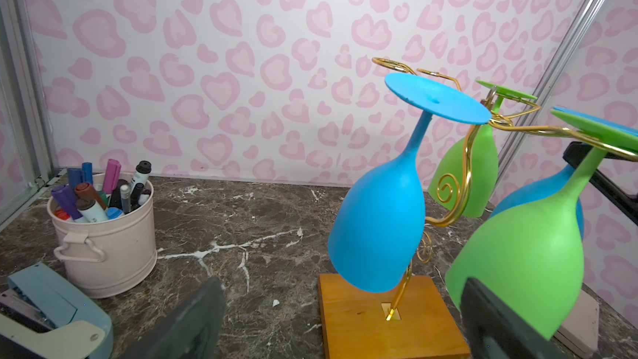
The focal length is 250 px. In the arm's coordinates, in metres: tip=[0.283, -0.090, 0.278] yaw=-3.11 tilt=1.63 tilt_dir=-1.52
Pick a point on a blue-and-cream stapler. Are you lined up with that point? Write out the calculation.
Blue-and-cream stapler: at (53, 328)
Spot straight below the gripper: below the image
Offset right in the image ≈ -0.233 m
Offset up in the image ≈ 0.098 m
Image right, in the arm's axes = (cos(yaw), sin(yaw)) = (cos(-3.11), sin(-3.11)) = (-1.000, -0.032)
Image up, in the arm's axes = (-sin(yaw), cos(yaw)) = (0.032, -1.000)
Move = offset right × image right + offset up × image up = -0.233 × (-1.000, -0.032) + 0.098 × (0.032, -1.000) = (0.236, -0.091) m
Goal = tip + move = (0.283, -0.090) + (0.236, -0.091) = (0.519, -0.181) m
Length of the move = √(0.236² + (-0.091)²) = 0.253 m
Lined up (within 0.02 m)? 0.253 ≥ 0.02, so no
